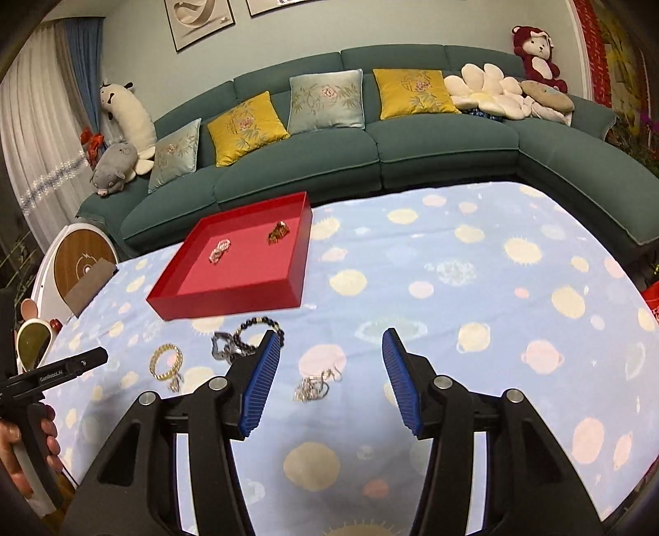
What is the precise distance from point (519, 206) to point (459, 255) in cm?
20.8

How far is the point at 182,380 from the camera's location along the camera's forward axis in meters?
0.248

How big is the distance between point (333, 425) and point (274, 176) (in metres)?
0.933

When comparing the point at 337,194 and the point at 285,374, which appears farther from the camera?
the point at 337,194

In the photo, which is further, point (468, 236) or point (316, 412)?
point (468, 236)

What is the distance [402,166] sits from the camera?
2.968 feet

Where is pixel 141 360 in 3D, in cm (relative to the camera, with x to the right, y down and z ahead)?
(-27.9, 13.9, 28.2)

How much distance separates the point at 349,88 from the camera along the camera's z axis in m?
1.087

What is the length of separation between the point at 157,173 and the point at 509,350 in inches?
69.43

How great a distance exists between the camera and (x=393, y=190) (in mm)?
1062

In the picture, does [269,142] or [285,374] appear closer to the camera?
[285,374]

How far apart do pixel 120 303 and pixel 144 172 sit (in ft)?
4.332

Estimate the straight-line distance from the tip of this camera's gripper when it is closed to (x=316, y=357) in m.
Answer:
0.130

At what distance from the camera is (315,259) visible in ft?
1.212

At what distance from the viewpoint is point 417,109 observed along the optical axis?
1.037 metres

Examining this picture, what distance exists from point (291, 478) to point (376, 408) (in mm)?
97

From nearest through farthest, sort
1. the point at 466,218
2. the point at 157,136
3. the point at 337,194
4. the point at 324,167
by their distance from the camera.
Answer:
1. the point at 466,218
2. the point at 324,167
3. the point at 337,194
4. the point at 157,136

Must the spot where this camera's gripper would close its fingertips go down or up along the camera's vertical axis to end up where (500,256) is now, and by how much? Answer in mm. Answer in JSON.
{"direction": "up", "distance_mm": 51}

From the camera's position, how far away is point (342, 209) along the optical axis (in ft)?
1.528

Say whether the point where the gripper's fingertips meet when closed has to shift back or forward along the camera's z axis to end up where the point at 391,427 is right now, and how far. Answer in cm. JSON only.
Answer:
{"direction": "forward", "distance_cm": 4.6}

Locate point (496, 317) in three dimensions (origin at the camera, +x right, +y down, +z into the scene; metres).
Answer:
(0.178, 0.053, 0.224)

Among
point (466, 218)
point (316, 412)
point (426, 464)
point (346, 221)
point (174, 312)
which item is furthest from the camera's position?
point (346, 221)

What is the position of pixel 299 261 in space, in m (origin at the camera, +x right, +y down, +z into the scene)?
(-0.039, -0.008, 0.332)

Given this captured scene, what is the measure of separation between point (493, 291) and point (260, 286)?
0.271m

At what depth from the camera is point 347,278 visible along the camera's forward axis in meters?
0.323

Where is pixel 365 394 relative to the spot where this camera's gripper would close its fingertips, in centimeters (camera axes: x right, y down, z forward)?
(3.1, 7.6, 7.5)

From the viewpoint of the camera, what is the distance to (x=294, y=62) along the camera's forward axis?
1.187 meters
